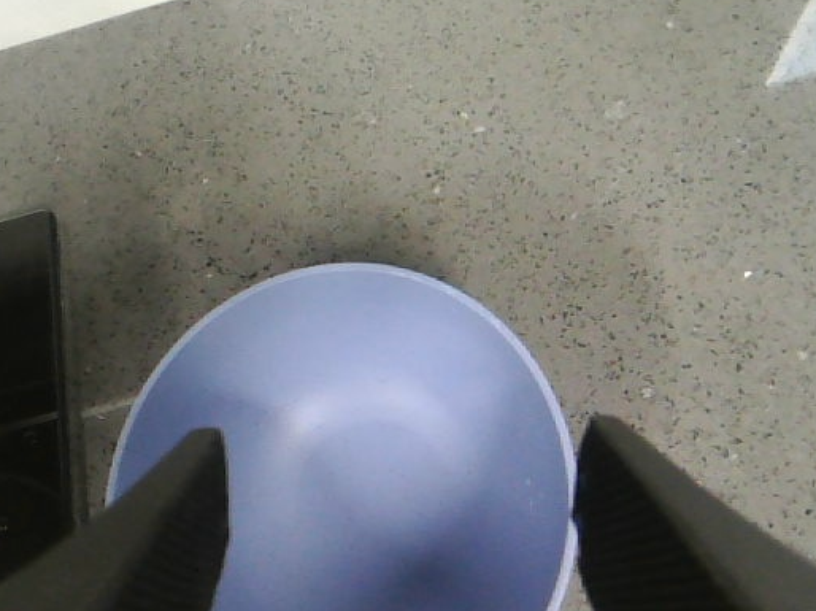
How much space is there between your fingertips and the lighter blue bowl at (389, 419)? (in cm)
About 20.7 centimetres
